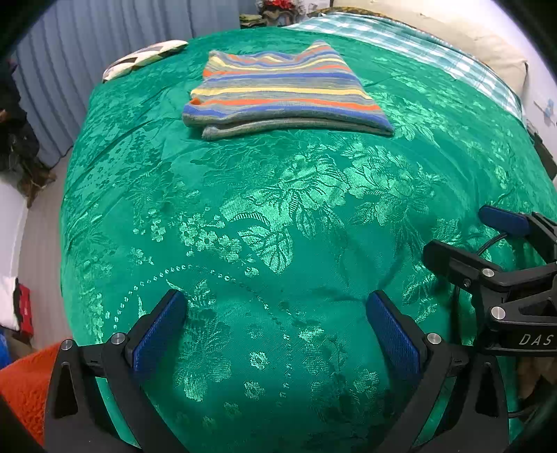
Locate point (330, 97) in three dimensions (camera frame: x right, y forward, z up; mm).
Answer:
(52, 172, 128)

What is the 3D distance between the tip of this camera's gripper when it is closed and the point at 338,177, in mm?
81

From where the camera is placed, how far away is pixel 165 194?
128mm

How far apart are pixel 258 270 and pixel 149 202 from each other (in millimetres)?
87

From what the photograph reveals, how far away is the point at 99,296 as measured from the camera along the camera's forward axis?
0.294 ft

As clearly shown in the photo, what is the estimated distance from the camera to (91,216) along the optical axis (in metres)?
0.121

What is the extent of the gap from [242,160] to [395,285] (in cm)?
12.4

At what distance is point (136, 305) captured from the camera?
0.292ft

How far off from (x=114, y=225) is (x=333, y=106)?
0.646 feet

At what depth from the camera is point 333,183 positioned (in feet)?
0.428

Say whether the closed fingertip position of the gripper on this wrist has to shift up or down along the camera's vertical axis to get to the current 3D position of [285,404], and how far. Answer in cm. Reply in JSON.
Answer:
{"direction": "down", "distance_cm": 3.9}

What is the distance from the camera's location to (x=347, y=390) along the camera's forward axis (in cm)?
7.1

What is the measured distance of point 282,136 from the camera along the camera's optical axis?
157 millimetres

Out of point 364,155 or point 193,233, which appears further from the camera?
point 364,155

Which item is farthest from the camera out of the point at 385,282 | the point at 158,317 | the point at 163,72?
the point at 163,72

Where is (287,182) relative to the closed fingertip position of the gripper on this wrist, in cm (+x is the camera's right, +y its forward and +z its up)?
(0.7, 0.1, 6.5)

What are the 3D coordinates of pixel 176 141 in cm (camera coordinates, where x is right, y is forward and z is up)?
(-8.7, 16.2, 7.8)

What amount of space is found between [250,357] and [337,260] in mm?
63

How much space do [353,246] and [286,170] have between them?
65mm

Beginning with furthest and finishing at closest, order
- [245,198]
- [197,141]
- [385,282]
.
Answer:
[197,141]
[245,198]
[385,282]

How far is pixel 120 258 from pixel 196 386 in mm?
83

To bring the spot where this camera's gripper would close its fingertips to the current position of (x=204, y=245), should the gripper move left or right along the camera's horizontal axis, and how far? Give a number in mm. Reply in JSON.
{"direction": "left", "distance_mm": 38}

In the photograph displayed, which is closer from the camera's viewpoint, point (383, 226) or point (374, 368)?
point (374, 368)

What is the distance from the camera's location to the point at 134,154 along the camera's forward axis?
0.157 m

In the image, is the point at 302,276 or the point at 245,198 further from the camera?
the point at 245,198

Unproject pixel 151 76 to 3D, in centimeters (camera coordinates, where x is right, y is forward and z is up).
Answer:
(-30.2, 35.2, 37.5)

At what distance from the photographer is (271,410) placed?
0.068m
